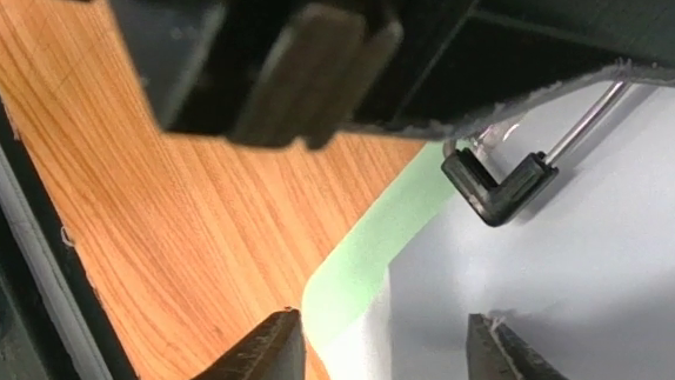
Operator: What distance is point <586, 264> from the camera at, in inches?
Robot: Maybe 5.4 in.
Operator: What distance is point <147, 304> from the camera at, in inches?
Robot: Maybe 8.5 in.
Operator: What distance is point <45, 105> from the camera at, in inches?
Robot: Maybe 9.2 in.
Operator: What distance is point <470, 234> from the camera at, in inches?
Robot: Maybe 6.0 in.
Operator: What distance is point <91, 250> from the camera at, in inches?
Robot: Maybe 9.0 in.
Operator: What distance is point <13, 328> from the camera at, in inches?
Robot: Maybe 10.0 in.
